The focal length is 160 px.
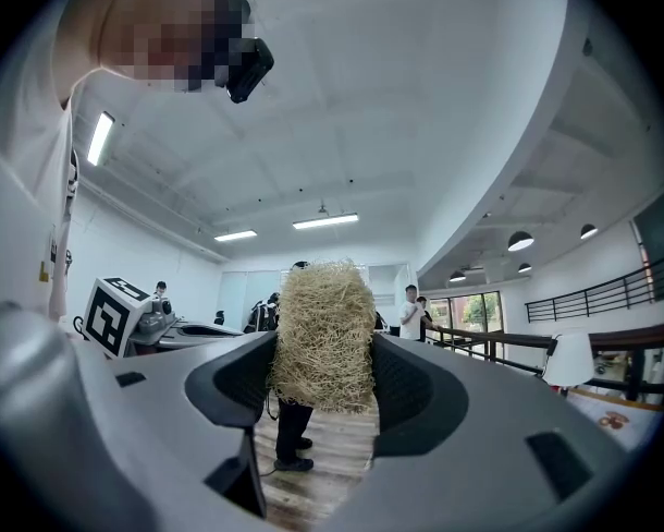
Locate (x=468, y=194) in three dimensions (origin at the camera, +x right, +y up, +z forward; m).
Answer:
(1.369, 0.686, 1.297)

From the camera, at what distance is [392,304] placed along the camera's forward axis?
3676mm

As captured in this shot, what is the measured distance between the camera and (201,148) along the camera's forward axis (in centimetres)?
204.2

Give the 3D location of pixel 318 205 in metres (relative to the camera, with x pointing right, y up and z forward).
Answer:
(-0.288, 1.301, 3.395)

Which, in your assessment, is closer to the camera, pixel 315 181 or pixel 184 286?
pixel 315 181

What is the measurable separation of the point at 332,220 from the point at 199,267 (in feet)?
13.764

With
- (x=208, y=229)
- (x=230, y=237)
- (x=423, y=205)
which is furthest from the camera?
(x=208, y=229)

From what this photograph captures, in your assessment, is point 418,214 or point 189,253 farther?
point 189,253

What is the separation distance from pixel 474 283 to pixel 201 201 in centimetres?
934.4

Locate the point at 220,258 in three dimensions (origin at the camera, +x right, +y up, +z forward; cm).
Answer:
(-346.7, 18.8, 451.5)

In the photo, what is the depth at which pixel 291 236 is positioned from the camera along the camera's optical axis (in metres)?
4.406

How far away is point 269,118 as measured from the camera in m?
1.800

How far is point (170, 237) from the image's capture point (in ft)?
10.386

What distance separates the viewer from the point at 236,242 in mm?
4835

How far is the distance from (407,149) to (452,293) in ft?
18.434

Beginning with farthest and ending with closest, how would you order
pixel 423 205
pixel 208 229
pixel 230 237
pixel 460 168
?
1. pixel 208 229
2. pixel 230 237
3. pixel 423 205
4. pixel 460 168

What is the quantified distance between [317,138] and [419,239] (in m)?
2.686

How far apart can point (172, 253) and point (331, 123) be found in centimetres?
477.2

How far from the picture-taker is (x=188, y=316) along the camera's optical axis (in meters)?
3.519

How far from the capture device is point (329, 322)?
8.9 centimetres

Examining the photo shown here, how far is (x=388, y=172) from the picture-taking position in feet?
8.983

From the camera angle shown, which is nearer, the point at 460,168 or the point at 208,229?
the point at 460,168

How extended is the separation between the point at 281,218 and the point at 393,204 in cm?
265.6
